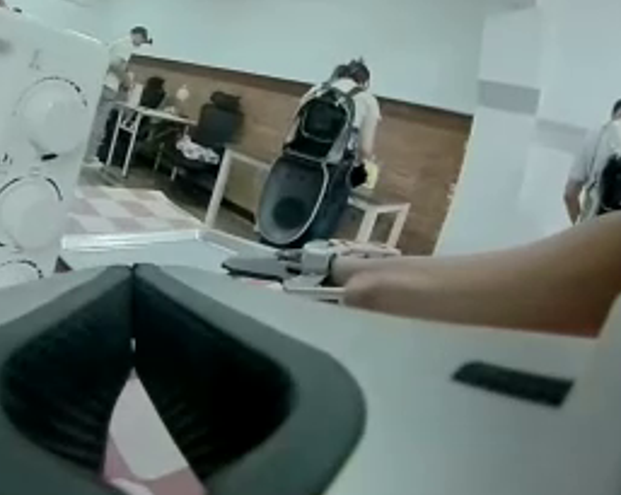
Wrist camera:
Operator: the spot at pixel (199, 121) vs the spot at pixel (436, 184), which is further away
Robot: the spot at pixel (199, 121)
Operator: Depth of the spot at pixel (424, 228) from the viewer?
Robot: approx. 290 cm
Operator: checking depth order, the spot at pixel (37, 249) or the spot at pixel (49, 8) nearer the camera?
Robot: the spot at pixel (37, 249)
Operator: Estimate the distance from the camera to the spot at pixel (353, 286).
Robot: approx. 37 cm
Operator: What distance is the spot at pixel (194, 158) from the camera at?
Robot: approx. 324 cm
